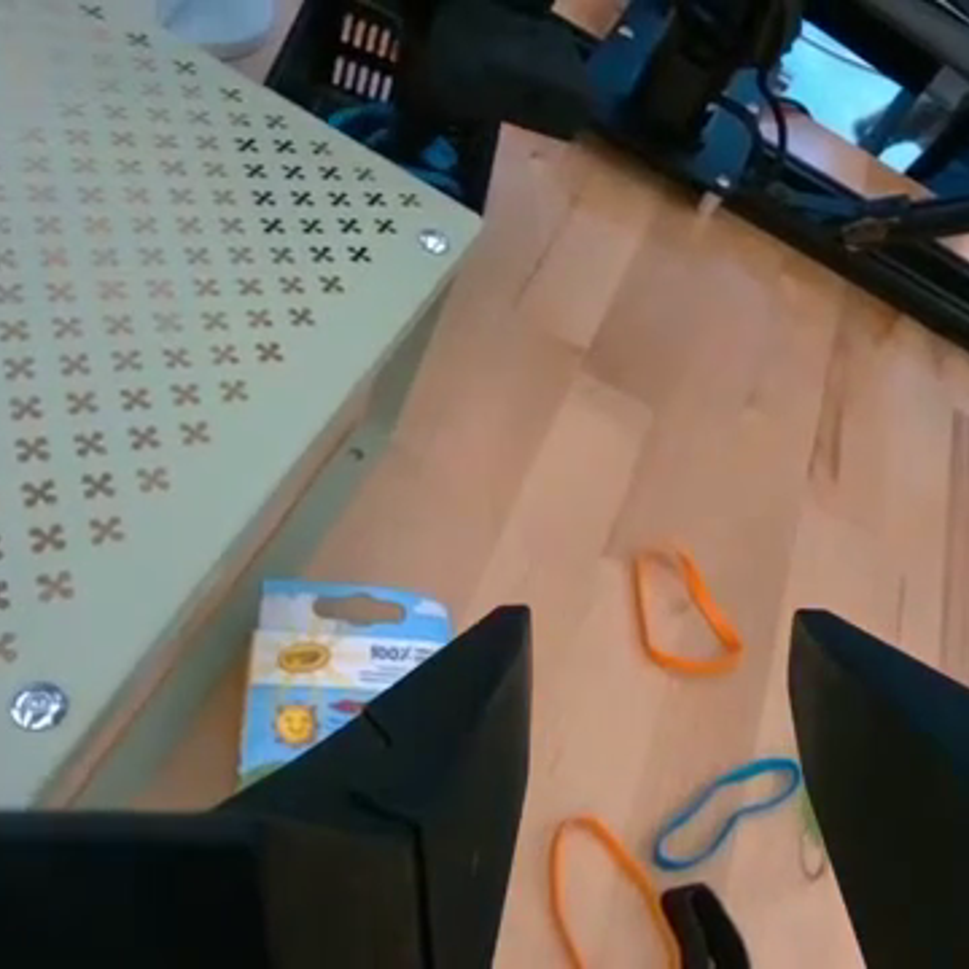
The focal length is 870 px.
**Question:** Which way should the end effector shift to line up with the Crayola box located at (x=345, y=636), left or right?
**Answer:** Left

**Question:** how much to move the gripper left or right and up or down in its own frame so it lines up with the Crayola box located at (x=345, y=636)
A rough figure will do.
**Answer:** 9 centimeters to the left, 10 centimeters down

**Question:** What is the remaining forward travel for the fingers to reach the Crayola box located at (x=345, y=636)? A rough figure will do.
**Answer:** About 18 centimeters

